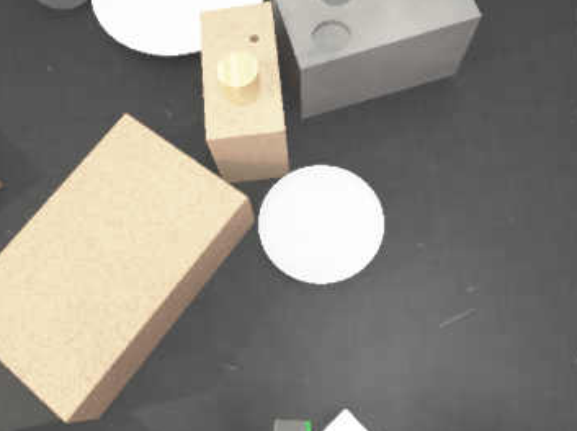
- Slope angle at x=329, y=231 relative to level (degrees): 0 deg
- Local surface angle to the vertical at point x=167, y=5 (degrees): 90 deg
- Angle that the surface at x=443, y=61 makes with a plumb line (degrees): 0 deg
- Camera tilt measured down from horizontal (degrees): 70 deg
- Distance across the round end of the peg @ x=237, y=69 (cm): 2.6 cm
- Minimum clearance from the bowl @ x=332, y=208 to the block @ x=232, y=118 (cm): 0.8 cm
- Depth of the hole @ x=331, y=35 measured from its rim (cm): 0.5 cm
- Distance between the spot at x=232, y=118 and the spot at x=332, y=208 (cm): 10.2 cm
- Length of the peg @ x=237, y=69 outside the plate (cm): 2.1 cm
